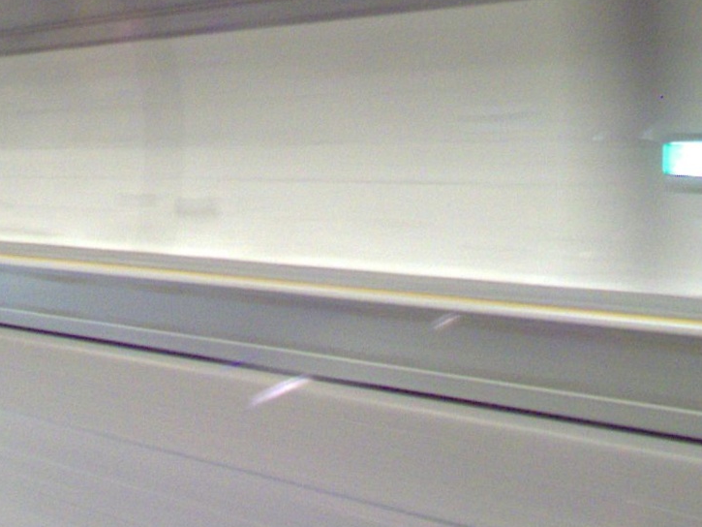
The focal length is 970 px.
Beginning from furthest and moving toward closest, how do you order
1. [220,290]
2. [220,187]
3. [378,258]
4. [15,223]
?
[15,223] > [220,187] > [378,258] > [220,290]

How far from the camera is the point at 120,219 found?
13.8 meters

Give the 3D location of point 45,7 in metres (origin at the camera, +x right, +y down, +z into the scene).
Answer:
(-4.56, -3.70, 13.73)

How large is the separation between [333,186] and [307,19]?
2015 millimetres

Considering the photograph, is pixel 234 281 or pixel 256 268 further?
pixel 256 268

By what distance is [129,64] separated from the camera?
1344cm

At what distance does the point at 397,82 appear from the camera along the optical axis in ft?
37.2

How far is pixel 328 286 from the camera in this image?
34.9 feet

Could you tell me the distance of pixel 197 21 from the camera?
12.5 meters

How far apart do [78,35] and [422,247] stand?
622cm

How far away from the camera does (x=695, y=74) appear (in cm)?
972

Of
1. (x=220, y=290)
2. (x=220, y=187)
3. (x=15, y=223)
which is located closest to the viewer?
(x=220, y=290)

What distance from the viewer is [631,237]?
10103mm

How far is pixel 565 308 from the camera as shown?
926 centimetres

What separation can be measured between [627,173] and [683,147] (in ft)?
1.90

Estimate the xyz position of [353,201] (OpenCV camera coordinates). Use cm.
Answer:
(1, -74, 1182)

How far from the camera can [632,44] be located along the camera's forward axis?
32.6 feet

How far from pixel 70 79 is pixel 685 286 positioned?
9020 mm

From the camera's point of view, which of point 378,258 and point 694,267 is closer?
point 694,267

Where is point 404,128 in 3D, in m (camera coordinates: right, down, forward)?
(0.60, -1.54, 11.43)

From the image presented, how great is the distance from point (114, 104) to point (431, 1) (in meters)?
5.31

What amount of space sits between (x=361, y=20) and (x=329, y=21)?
0.44 m
